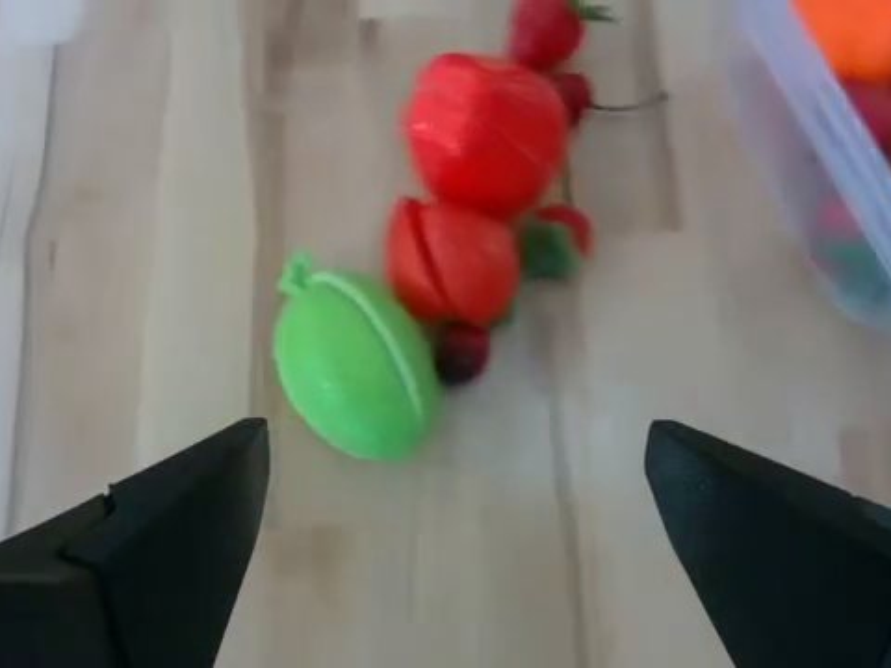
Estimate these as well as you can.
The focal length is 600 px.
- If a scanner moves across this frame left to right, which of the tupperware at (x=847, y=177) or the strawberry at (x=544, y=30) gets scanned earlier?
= the strawberry
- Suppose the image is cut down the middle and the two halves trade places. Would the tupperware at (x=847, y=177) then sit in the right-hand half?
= no
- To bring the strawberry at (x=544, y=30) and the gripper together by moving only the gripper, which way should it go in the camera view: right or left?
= right
